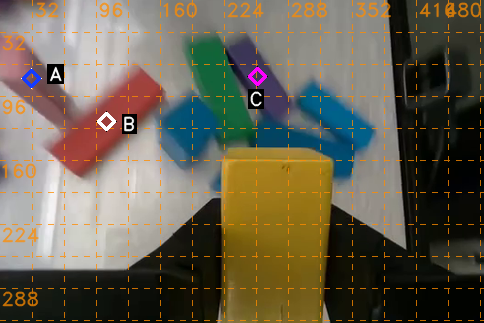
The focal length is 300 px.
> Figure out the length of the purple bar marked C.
about 0.078 m
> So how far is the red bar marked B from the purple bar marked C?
about 0.126 m
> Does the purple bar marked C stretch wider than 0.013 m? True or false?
true
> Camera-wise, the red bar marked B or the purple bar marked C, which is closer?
the red bar
